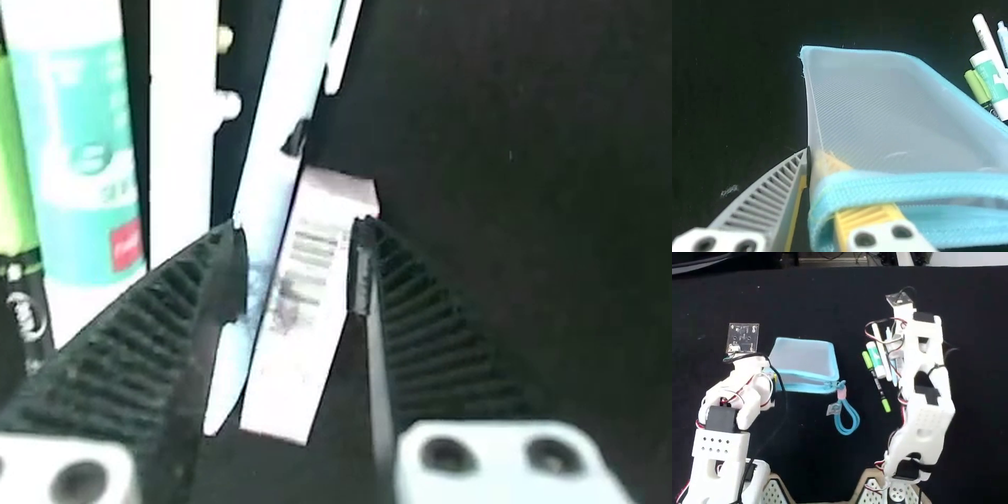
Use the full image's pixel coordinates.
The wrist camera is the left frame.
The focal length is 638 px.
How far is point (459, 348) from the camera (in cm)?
9.6
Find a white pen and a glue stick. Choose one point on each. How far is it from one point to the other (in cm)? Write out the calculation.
White pen: pixel (314, 12), depth ≈ 11.8 cm
Glue stick: pixel (81, 140), depth ≈ 12.0 cm
Offset across the image ≈ 5.0 cm
Depth offset = 12.0 − 11.8 = 0.2 cm
Total distance = √(offset across the image² + depth offset²) = √(5.0² + 0.2²) = 5.0 cm
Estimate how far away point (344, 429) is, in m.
0.163
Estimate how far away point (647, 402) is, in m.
0.157
